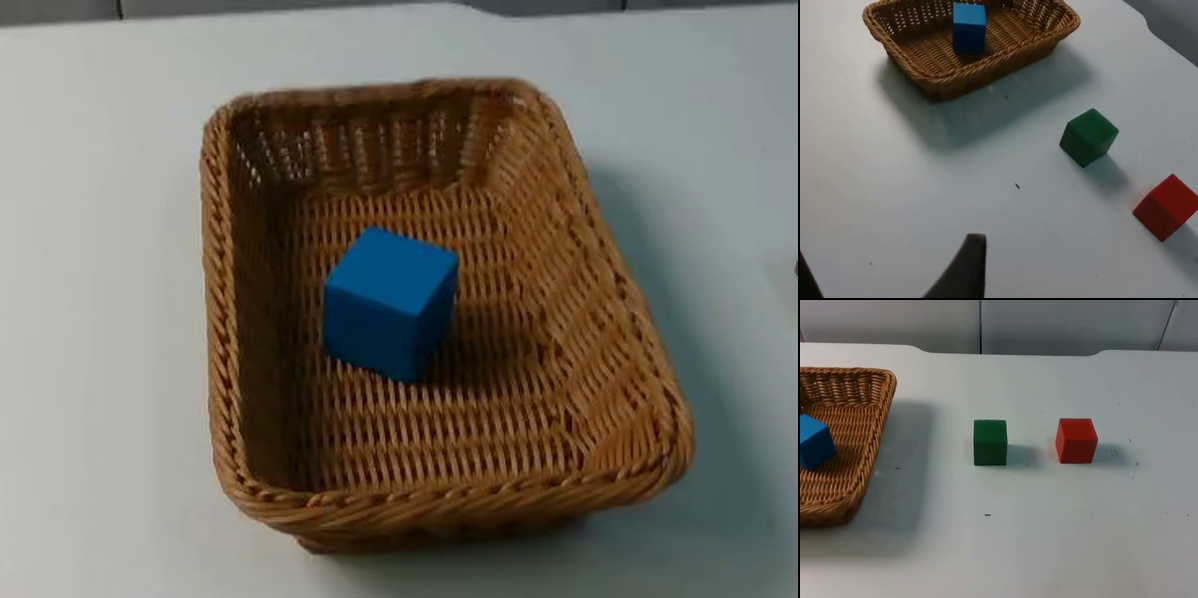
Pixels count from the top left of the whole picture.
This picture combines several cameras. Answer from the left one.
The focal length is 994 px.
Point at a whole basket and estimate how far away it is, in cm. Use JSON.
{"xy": [608, 423], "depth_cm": 46.1}
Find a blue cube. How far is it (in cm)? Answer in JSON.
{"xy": [390, 301], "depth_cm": 47.2}
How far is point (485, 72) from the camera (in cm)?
70.4
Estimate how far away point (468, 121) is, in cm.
59.1
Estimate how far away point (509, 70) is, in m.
0.705
